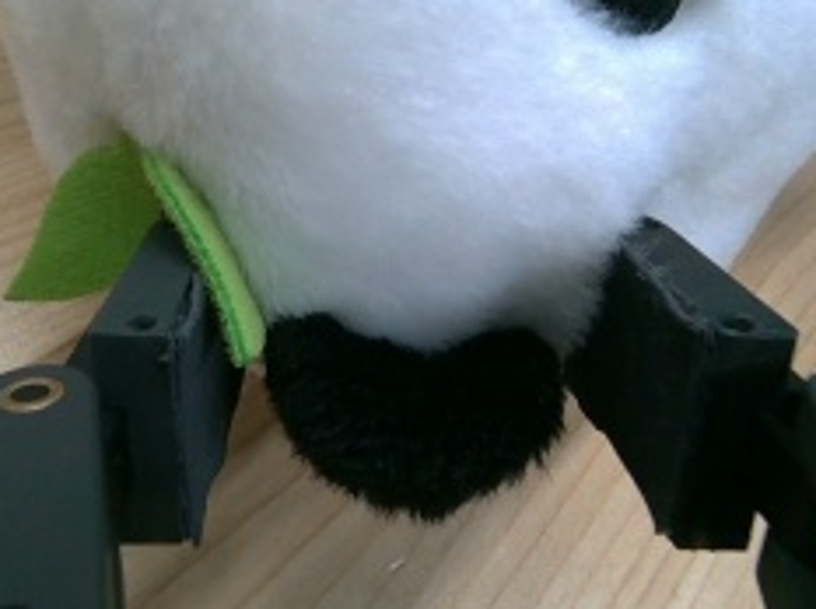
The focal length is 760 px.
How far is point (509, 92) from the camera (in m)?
0.083
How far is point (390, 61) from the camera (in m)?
0.080
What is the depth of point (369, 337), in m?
0.094
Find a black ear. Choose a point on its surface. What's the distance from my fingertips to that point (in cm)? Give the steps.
Where the fingertips would meet: pixel (390, 302), depth ≈ 11.4 cm
Black ear: pixel (418, 418), depth ≈ 9.2 cm
Ahead = object depth − fingertip depth = 9.2 − 11.4 = -2.2 cm
Right of the fingertips ≈ 0.2 cm
Down from the fingertips ≈ 1.3 cm
Distance = √(ahead² + right² + down²) = √((-2.2)² + 0.2² + 1.3²) = 2.6 cm
